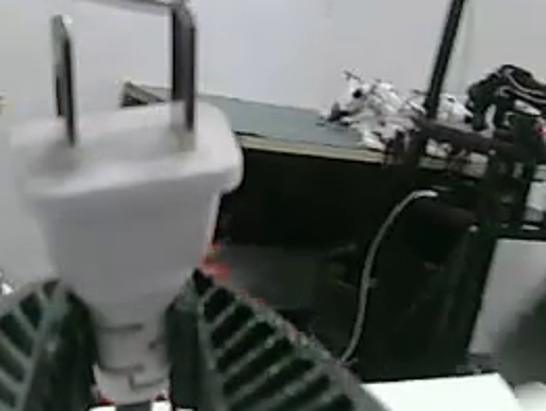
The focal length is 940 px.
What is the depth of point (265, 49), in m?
2.527
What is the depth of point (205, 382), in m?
0.104
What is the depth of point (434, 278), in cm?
216.4
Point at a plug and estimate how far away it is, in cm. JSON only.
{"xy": [126, 186], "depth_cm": 10.6}
